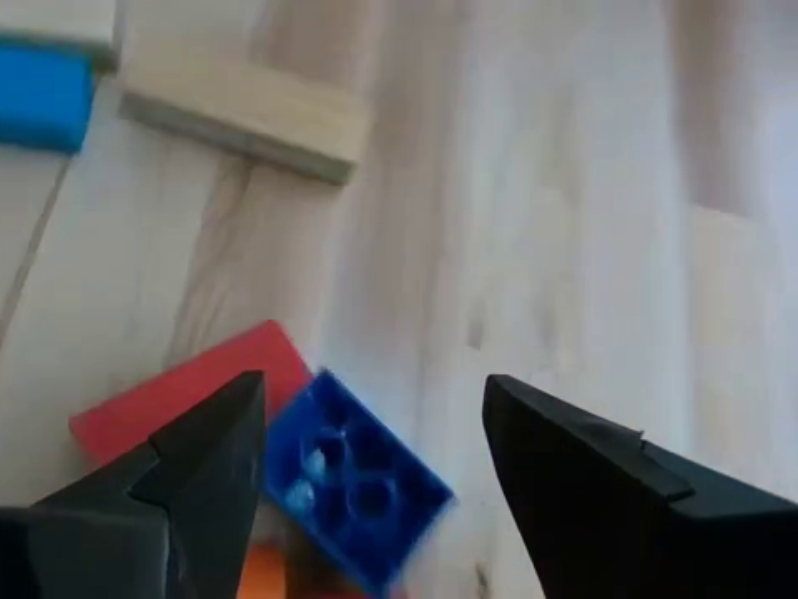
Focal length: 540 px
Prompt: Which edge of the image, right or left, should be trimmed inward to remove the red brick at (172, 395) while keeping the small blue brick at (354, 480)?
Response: left

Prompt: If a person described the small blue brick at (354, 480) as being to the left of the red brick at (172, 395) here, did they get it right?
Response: no

